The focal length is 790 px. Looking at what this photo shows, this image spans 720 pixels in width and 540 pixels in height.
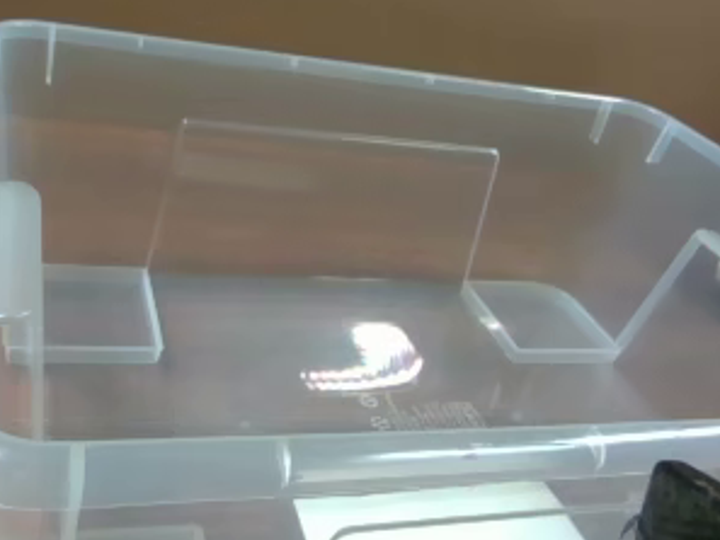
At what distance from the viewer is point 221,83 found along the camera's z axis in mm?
382

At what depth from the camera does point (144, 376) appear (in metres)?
0.367

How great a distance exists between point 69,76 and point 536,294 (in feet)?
1.068

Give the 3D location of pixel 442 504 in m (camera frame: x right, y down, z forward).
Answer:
(0.019, 0.056, 0.196)

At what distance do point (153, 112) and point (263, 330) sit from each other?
129mm

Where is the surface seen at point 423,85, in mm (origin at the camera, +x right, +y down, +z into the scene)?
(33, -99, 423)

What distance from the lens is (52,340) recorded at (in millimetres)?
366

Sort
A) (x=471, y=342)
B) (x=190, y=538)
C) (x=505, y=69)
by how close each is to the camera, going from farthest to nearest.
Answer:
(x=505, y=69) > (x=471, y=342) > (x=190, y=538)

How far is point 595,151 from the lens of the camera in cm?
48.8

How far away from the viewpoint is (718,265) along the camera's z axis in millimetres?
435

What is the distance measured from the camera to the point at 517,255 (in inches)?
20.52

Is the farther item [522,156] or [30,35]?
[522,156]

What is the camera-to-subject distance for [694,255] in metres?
0.447

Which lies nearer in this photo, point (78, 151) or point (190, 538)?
point (190, 538)

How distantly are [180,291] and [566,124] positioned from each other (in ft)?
0.793

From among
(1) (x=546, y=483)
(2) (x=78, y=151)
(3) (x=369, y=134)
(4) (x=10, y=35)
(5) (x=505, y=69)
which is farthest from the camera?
(5) (x=505, y=69)

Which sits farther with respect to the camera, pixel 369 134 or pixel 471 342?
pixel 471 342

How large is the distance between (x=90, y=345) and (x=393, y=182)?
0.625 ft

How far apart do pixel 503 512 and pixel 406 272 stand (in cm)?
30.0

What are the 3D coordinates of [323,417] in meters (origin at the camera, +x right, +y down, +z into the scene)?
(-0.018, 0.070, 0.379)

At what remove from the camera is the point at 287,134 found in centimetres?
41.2

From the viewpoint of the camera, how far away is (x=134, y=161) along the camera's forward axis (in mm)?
390

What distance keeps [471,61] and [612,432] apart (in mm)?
498
